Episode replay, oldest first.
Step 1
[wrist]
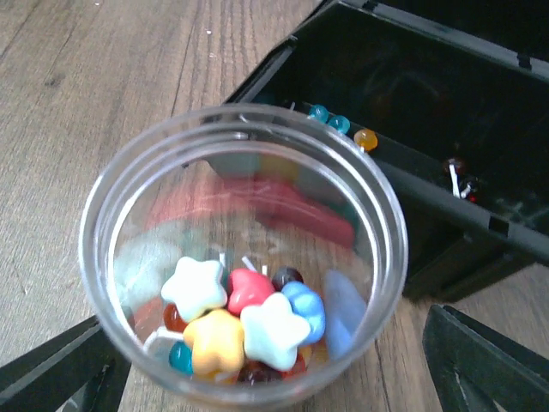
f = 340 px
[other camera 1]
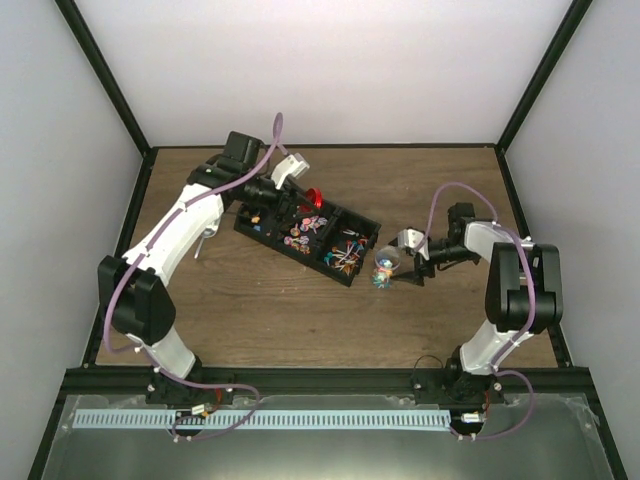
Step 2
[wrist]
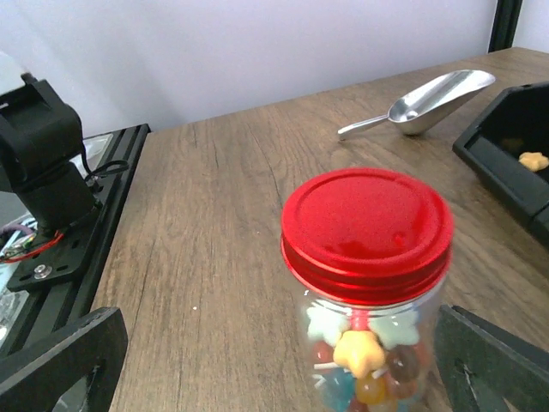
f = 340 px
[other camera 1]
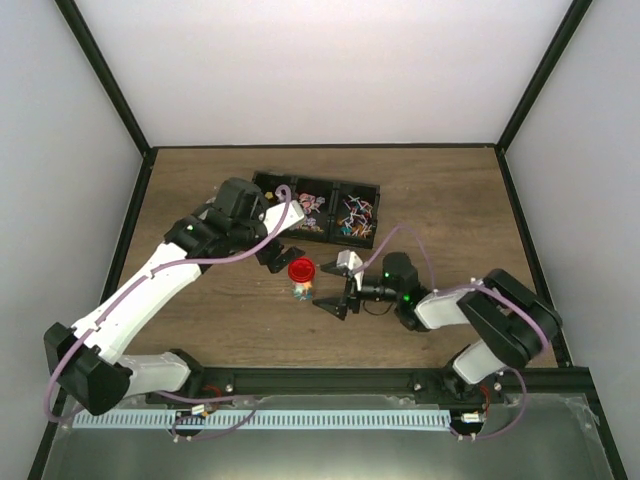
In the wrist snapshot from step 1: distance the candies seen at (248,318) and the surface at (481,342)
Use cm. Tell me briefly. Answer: Roughly 7.0 centimetres.
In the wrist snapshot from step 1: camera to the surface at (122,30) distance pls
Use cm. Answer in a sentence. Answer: I'd say 28.9 centimetres.
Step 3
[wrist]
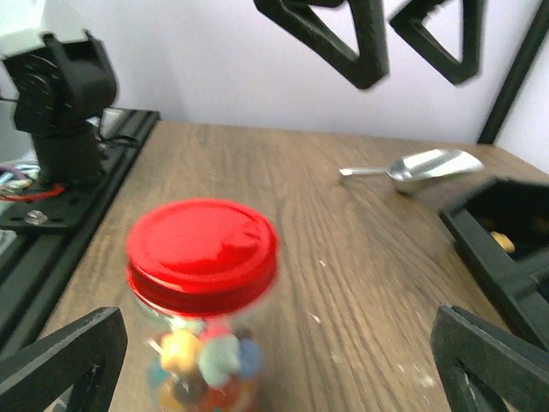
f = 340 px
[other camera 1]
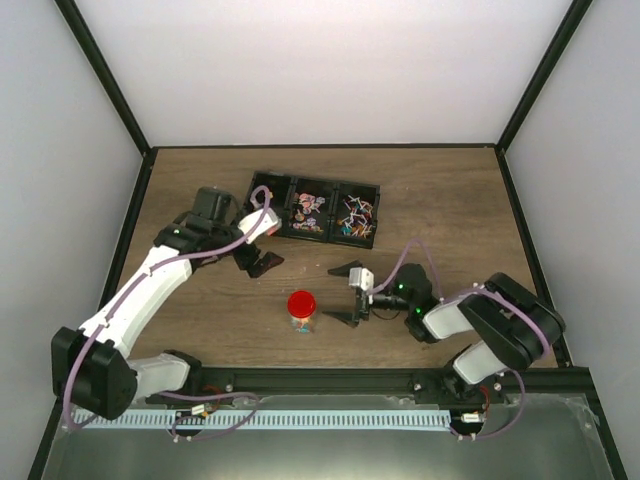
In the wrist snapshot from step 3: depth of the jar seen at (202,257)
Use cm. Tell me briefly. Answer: Approximately 13.1 centimetres.
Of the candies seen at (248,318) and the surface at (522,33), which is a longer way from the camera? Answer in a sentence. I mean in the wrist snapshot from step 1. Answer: The surface at (522,33) is the more distant one.
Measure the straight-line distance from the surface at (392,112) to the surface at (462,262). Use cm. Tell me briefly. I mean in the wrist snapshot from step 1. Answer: ~12.8 centimetres
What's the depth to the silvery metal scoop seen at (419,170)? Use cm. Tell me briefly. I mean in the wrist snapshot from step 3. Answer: Somewhere near 44.7 centimetres.
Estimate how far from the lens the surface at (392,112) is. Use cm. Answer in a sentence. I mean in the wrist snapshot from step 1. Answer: Its depth is about 22.8 centimetres.
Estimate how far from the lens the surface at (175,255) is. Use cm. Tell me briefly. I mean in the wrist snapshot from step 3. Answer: Close to 13.0 centimetres.
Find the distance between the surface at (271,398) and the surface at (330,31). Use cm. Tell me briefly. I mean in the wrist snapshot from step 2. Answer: Best guess: 61.1 centimetres.
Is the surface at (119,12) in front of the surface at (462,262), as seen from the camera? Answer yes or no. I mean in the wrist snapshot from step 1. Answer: no
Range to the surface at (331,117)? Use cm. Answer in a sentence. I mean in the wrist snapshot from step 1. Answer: Its depth is about 24.7 centimetres.
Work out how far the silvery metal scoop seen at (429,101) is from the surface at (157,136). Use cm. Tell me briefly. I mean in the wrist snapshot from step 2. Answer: Close to 42.9 centimetres.
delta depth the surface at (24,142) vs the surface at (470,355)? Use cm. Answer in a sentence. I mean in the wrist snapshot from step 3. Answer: It's 39.5 centimetres farther away.
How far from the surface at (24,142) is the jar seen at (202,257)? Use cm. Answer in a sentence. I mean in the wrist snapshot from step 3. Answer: The distance is about 48.6 centimetres.
